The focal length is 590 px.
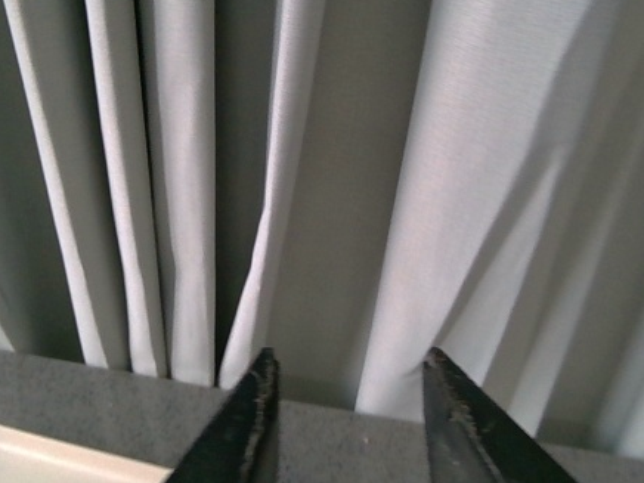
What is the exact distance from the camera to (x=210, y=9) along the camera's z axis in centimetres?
28.0

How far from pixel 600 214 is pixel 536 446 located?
272 millimetres

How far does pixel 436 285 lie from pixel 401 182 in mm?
63

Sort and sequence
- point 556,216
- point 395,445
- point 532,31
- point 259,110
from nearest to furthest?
point 532,31 → point 556,216 → point 259,110 → point 395,445

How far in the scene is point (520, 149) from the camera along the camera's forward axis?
0.277 m

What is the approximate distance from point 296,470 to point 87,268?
0.192m

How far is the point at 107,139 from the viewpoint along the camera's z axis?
33.0 centimetres

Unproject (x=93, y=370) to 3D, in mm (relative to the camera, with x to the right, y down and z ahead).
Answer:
(-176, 99, 447)

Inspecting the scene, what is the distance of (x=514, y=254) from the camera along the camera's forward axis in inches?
12.45

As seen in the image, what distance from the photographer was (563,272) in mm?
336

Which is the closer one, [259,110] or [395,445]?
[259,110]

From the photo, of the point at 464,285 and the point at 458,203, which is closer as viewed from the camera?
the point at 458,203

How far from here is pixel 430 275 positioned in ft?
1.115

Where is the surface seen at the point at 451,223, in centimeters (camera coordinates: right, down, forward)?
(6.9, -1.0, 31.6)

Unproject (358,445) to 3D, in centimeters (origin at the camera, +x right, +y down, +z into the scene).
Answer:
(2.4, 13.8, 40.2)

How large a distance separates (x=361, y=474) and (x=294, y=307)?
4.58 inches

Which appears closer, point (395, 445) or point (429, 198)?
point (429, 198)

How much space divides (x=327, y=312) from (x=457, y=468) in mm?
335

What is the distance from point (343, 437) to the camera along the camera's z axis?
0.406 metres

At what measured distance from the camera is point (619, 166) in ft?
0.980

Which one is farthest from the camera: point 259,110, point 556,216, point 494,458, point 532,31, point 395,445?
point 395,445

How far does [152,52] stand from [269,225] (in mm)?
114

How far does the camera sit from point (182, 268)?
0.377 meters
